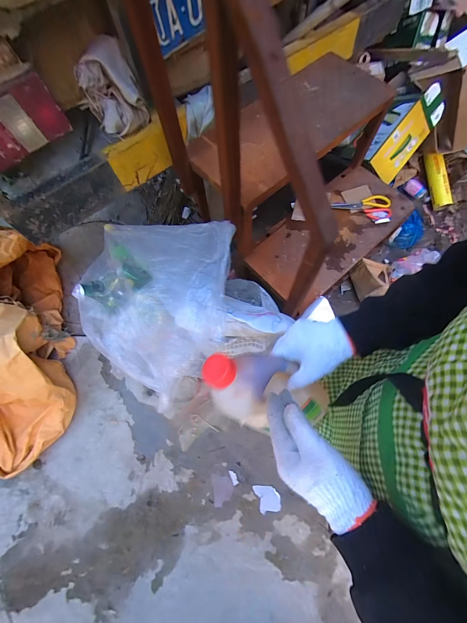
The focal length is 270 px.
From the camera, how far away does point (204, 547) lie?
1031mm

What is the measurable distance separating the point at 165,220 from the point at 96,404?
1.000 m

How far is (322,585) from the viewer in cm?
99.0

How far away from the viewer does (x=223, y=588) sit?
99.4 centimetres

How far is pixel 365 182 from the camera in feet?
3.863

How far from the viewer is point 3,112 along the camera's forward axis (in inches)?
24.65

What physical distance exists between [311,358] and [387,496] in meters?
0.184

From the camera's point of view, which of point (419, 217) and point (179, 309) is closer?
point (179, 309)

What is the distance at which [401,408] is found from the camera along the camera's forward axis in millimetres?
300

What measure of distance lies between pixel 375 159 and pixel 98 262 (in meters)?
1.294

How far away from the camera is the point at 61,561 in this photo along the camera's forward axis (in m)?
1.031

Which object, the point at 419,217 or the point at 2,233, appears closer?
the point at 2,233

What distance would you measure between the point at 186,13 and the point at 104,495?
5.694 feet

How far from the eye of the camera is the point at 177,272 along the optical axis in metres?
0.832

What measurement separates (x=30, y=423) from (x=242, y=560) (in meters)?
1.029

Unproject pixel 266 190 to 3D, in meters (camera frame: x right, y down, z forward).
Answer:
(0.098, -0.360, 0.793)

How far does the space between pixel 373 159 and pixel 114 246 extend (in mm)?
1174

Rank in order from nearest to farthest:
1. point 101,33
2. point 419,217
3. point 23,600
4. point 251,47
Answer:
point 251,47 → point 101,33 → point 23,600 → point 419,217

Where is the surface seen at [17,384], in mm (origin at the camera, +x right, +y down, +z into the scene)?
(-802, 270, 989)

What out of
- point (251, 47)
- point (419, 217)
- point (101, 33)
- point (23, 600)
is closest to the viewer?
point (251, 47)

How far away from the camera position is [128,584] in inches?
39.19

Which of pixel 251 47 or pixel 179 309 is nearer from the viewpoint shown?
pixel 251 47

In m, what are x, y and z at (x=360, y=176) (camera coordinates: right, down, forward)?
(0.564, -0.599, 1.186)
